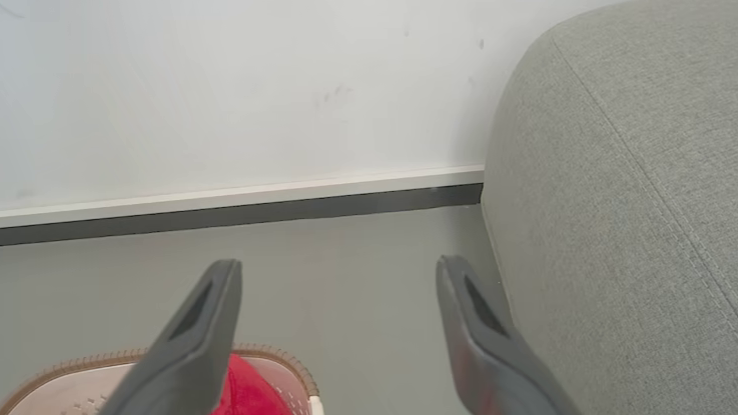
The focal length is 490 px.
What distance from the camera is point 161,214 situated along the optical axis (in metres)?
0.727

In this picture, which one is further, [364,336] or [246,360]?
[364,336]

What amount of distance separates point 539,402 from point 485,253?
0.590 metres

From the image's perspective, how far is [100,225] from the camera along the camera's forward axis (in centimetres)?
73.7

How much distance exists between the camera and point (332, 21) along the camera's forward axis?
21.87 inches

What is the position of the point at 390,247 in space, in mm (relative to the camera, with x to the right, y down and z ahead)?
(29, 57, 682)

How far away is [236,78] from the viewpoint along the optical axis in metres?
0.593

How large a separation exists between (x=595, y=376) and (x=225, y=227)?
1.913ft

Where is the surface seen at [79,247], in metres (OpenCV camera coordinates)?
(-0.451, 0.063, 0.740)

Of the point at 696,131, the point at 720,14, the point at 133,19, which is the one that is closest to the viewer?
the point at 696,131

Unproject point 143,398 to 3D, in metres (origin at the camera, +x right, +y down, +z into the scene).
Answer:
(-0.033, 0.028, 0.070)

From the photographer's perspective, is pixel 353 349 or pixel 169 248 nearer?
pixel 353 349

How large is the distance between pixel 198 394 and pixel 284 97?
56.5 centimetres

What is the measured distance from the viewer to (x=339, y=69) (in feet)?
1.943

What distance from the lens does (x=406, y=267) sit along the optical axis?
650 mm

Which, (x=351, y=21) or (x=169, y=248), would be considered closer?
(x=351, y=21)

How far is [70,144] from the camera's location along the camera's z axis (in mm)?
641

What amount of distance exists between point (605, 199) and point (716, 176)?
0.198 ft

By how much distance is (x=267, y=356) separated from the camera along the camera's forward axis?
41.1 centimetres

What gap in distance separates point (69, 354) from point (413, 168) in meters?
0.511

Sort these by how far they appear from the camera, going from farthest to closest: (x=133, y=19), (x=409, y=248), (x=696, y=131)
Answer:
1. (x=409, y=248)
2. (x=133, y=19)
3. (x=696, y=131)

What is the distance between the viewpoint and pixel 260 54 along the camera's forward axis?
0.576m

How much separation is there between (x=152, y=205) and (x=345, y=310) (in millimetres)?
334
